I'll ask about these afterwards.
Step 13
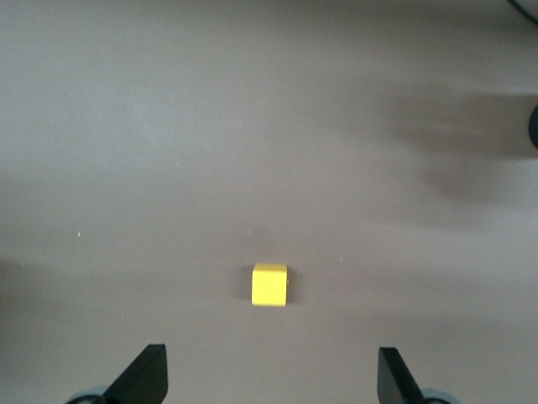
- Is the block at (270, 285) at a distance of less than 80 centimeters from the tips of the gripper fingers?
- Yes.
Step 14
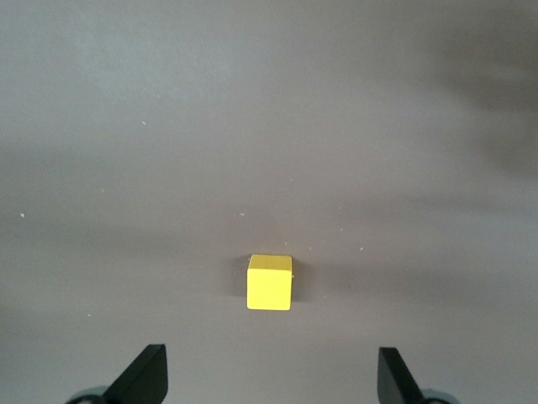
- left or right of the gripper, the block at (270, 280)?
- Left.
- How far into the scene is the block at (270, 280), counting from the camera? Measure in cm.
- About 40.2 centimeters.
